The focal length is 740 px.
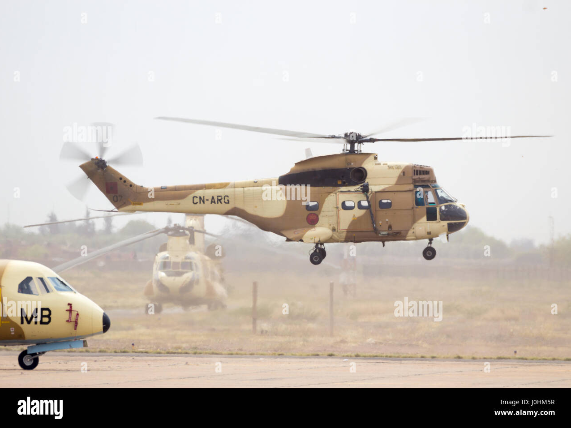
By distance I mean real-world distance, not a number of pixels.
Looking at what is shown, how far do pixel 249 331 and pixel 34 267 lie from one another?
2059 cm

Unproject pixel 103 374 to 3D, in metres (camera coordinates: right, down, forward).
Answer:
(-6.10, 5.41, 24.93)

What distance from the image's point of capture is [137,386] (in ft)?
72.5

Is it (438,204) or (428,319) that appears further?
(428,319)

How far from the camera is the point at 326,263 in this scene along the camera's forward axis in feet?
141

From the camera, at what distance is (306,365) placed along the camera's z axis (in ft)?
100

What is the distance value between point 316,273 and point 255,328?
15.6ft

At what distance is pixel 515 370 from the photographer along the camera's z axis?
3048cm

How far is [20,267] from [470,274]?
28.9 m

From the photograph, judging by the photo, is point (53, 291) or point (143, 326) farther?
point (143, 326)

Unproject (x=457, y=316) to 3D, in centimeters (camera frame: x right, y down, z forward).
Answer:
(970, 577, 4187)

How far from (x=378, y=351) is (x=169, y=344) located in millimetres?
11028

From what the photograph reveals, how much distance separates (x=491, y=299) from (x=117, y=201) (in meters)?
24.6

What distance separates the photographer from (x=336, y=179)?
24670 mm

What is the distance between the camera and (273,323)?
41001 mm

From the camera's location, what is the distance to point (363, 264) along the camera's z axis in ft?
143

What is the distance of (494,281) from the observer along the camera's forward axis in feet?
141

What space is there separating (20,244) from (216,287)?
36.1ft

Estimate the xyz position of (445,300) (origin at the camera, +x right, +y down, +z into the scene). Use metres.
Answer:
(9.10, 4.93, 42.24)

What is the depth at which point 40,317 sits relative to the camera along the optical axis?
20.9m

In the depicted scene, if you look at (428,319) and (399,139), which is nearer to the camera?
(399,139)
